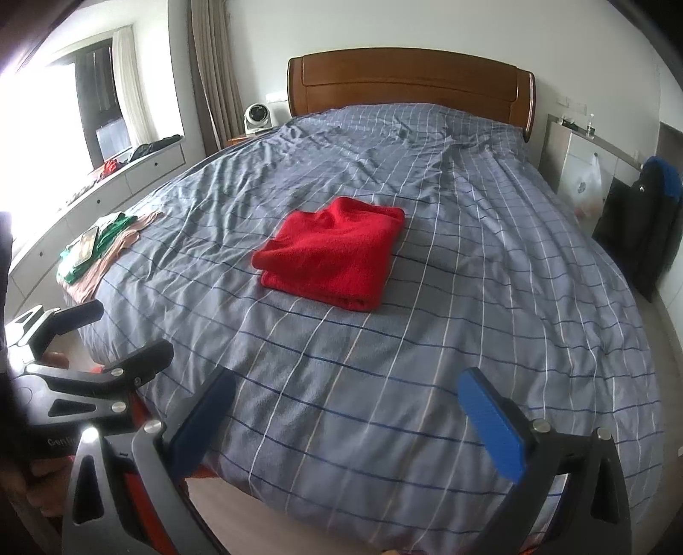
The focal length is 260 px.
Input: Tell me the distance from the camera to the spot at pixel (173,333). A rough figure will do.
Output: 313 millimeters
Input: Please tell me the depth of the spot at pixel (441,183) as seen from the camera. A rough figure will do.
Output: 626 millimeters
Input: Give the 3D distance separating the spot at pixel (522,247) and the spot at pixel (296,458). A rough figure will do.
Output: 501 millimeters
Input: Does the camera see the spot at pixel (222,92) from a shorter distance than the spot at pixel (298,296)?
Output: nope
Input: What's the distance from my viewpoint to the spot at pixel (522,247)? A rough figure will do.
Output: 413 millimeters
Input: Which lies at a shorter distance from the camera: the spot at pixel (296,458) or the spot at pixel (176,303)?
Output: the spot at pixel (296,458)
